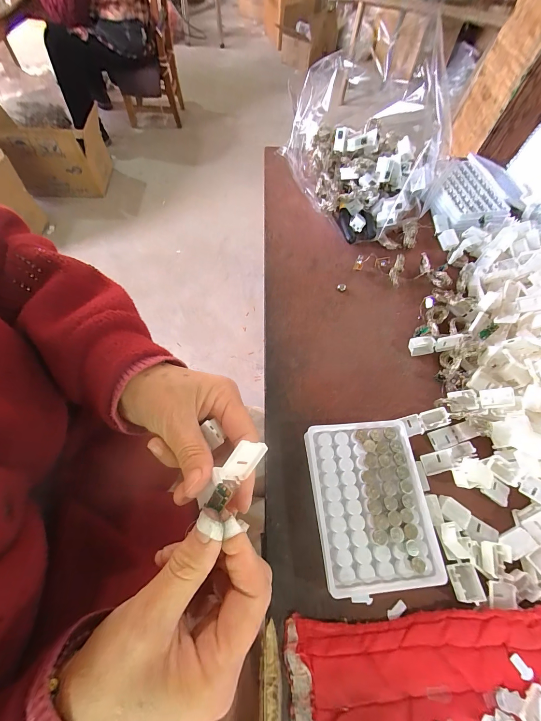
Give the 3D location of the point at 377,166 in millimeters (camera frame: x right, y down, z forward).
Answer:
(144, -261, 392)

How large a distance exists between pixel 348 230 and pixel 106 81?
220.6 cm

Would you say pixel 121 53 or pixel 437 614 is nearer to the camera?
pixel 437 614

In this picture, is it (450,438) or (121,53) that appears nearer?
(450,438)

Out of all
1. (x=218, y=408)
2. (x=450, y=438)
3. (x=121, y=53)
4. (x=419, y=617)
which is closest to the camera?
(x=218, y=408)

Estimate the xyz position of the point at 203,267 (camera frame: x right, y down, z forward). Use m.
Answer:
(-0.308, -0.427, 1.345)

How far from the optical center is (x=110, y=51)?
1447 millimetres

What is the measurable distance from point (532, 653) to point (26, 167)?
2112 millimetres

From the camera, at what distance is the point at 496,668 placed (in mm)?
210

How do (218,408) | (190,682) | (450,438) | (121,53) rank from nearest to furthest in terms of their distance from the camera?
(190,682) → (218,408) → (450,438) → (121,53)

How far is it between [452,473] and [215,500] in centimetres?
23.3

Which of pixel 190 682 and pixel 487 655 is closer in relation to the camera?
pixel 190 682

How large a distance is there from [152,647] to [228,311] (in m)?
1.187

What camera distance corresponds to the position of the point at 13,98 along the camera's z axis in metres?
1.477

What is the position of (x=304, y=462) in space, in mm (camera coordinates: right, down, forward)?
(33, 101, 284)

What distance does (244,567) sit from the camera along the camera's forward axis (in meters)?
0.153

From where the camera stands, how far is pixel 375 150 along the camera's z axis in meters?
0.416

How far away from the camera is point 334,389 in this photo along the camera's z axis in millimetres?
317

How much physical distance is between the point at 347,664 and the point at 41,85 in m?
2.391

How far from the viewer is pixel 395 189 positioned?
16.67 inches

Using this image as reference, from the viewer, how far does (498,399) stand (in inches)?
11.30

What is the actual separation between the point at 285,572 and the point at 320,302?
0.297 meters

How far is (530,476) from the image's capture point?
26.1 cm
